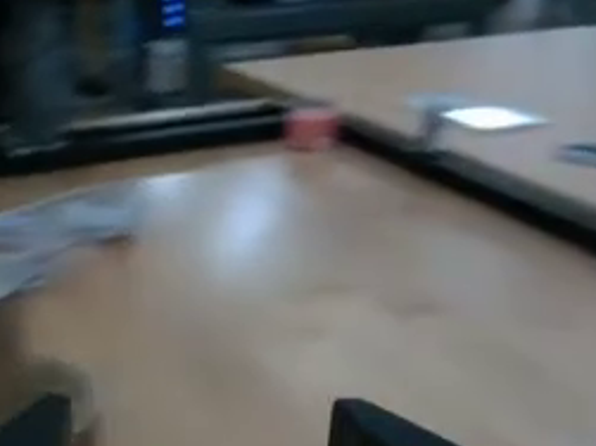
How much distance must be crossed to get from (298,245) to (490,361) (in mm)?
178

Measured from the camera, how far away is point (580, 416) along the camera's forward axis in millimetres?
392

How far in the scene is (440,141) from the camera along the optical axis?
0.73 meters

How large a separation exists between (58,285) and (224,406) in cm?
17.6

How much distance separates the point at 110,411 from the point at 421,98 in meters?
0.69

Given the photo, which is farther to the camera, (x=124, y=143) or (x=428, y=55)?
(x=428, y=55)

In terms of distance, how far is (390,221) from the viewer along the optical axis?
2.017ft

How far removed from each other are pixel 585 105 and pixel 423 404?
0.65m

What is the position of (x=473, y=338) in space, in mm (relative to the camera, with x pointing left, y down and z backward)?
(-94, 64, -453)

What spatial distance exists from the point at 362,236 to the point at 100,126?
32.1 centimetres

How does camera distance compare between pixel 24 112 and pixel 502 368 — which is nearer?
pixel 502 368

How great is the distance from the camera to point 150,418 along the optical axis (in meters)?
0.36

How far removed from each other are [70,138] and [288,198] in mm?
237

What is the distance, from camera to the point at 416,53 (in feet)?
4.04

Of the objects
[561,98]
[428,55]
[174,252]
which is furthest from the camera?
[428,55]

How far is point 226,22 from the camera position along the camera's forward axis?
239.0 cm

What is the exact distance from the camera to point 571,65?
1166 millimetres

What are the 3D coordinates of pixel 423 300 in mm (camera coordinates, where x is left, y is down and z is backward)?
(-73, 47, -491)

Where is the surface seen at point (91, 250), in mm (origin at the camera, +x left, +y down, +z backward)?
(151, 19, -551)

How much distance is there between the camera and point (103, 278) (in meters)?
0.51

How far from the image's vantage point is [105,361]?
0.41 metres

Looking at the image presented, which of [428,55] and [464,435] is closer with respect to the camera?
[464,435]

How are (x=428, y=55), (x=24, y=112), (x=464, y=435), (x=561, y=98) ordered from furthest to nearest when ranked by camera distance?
(x=428, y=55)
(x=561, y=98)
(x=24, y=112)
(x=464, y=435)
